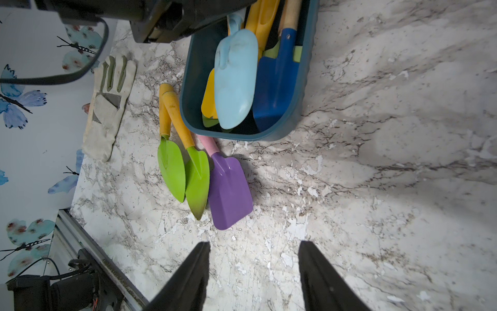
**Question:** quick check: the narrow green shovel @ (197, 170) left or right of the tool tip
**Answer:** The narrow green shovel @ (197, 170)? left.

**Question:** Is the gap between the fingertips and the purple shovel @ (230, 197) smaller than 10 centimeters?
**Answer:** No.

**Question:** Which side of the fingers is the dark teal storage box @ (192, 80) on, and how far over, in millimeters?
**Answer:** Best guess: 82 millimeters left.

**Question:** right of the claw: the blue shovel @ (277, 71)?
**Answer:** Yes.

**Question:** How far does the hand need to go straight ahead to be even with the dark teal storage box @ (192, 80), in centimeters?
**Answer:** Roughly 20.0 centimeters.

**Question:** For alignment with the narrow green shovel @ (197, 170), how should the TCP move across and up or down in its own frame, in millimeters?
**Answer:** It's 88 millimeters left and 64 millimeters down in the gripper's frame.

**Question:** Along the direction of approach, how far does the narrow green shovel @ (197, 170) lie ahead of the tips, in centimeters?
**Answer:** Around 18.6 centimeters forward.

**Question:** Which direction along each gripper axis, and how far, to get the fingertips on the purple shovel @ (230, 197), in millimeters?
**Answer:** The hand-frame displacement from the fingertips to the purple shovel @ (230, 197) is 28 millimeters left, 74 millimeters down and 135 millimeters forward.

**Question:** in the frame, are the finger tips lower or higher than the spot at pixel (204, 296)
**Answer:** In the frame, the finger tips appear higher than the spot at pixel (204, 296).

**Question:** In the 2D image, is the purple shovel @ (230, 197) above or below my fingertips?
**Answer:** The purple shovel @ (230, 197) appears above the fingertips in the 2D image.

